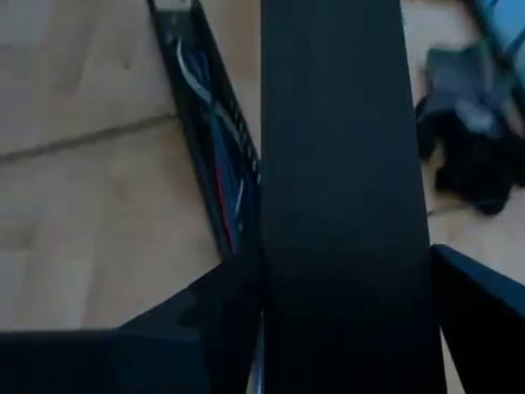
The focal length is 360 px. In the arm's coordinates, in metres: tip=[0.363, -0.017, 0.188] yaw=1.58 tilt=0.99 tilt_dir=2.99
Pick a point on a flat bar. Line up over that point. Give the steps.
Flat bar: at (337, 187)
Spot straight below the gripper: (344, 258)
Gap right in the picture ≈ -0.007 m
Gap up in the picture ≈ 0.012 m
Picture right, in the arm's axes = (cos(yaw), sin(yaw)) = (cos(1.58), sin(1.58)) = (-0.009, 1.000)
Picture up, in the arm's axes = (-sin(yaw), cos(yaw)) = (-1.000, -0.009)
Move = gap right × picture right + gap up × picture up = -0.007 × (-0.009, 1.000) + 0.012 × (-1.000, -0.009) = (-0.012, -0.007) m
Target = tip + move = (0.363, -0.017) + (-0.012, -0.007) = (0.351, -0.024) m
Distance to move = √((-0.012)² + (-0.007)²) = 0.014 m
Lined up to begin with (within 0.02 m)? 0.014 < 0.02, so yes
